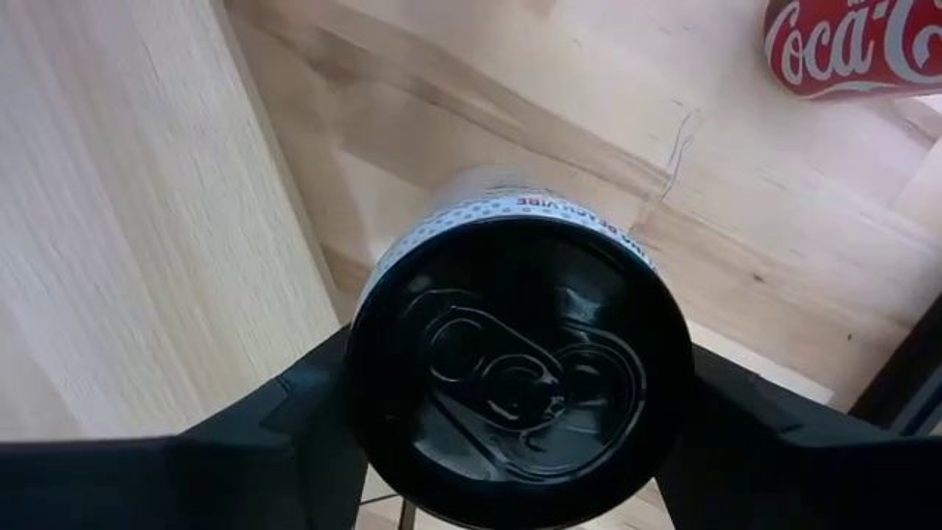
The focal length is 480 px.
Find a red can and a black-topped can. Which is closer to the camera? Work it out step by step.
Red can: at (851, 49), depth ≈ 15.5 cm
Black-topped can: at (521, 362), depth ≈ 7.8 cm
Depths: 7.8 < 15.5
Closer to the camera: black-topped can
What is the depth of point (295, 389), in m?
0.07
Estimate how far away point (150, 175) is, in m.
0.18
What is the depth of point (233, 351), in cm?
19.4
